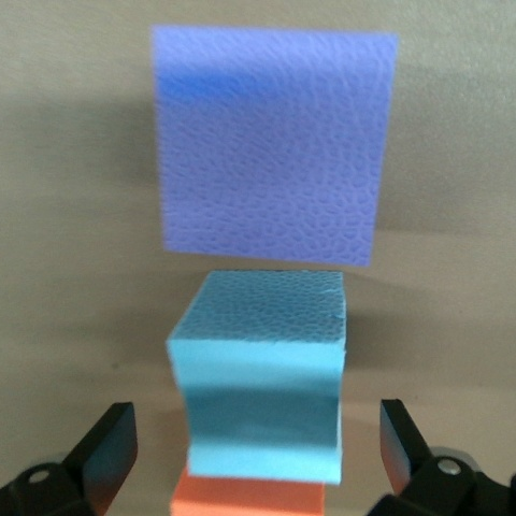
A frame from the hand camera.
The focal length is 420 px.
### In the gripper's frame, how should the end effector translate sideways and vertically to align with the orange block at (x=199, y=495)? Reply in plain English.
In the end effector's frame, pointing the fingers straight at the orange block at (x=199, y=495) calls for a shift of 0.027 m to the left and 0.043 m down.

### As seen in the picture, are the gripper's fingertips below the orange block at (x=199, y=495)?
No.

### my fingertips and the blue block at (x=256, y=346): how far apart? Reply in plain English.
From the end effector fingertips to the blue block at (x=256, y=346) it is 0.037 m.

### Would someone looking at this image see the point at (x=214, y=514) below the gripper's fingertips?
Yes.

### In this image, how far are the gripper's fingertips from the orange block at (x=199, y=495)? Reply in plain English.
From the end effector fingertips to the orange block at (x=199, y=495) it is 0.052 m.

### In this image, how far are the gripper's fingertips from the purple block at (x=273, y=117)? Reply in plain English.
Distance from the claw tips to the purple block at (x=273, y=117) is estimated at 0.117 m.

